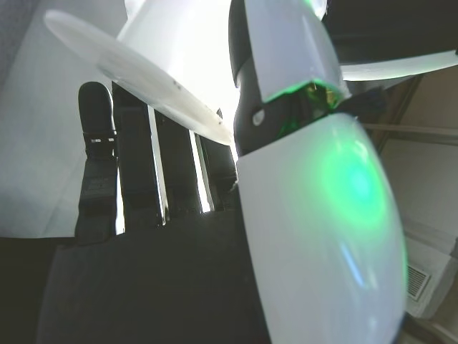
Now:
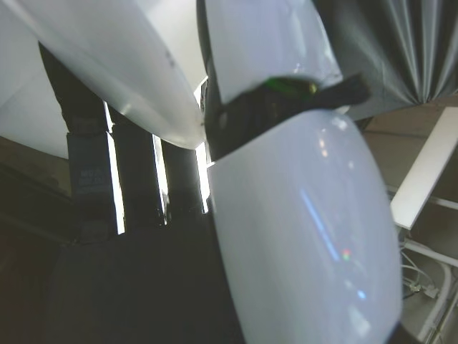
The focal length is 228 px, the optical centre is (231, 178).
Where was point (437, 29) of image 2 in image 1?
out of view
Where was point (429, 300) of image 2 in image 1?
out of view
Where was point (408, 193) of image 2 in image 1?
out of view
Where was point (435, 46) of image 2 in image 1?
out of view
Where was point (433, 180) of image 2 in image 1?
out of view
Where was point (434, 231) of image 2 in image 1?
out of view
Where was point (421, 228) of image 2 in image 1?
out of view
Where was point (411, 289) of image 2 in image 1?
out of view
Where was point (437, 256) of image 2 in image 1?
out of view
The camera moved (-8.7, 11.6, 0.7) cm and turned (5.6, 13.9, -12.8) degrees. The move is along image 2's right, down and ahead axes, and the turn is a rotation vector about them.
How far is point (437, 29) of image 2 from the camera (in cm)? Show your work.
Match in image 1: out of view, so can't triangulate
Depth ≈ 71.6 cm
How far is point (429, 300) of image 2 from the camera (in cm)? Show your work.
Match in image 1: out of view, so can't triangulate
Depth ≈ 172.3 cm
